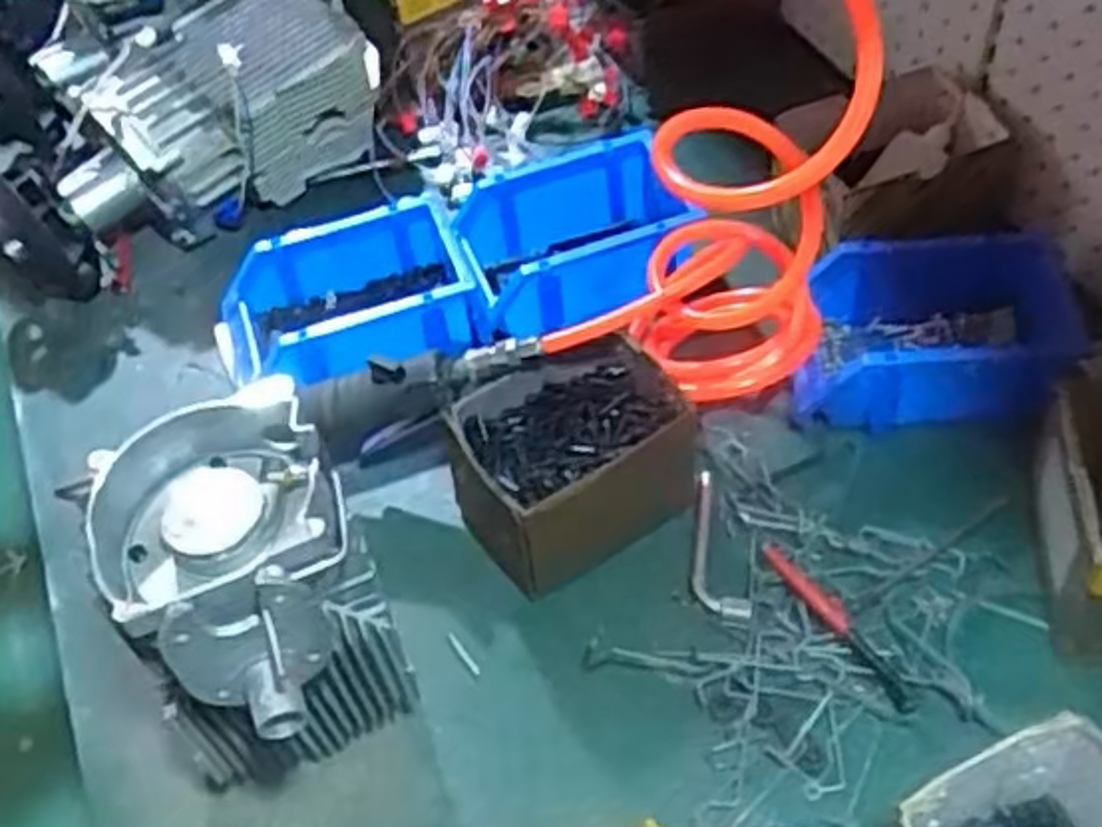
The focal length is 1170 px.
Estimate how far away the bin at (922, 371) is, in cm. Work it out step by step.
Edge pixels: (800, 369), (1084, 352)
Physical size ≈ 19.4 cm
Size in pixels = √((1084 - 800)² + (369 - 352)²) = 285 px
Distance from the camera = focal length · physical size / size in pixels = 1170 · 19.4 / 285 = 79.6 cm
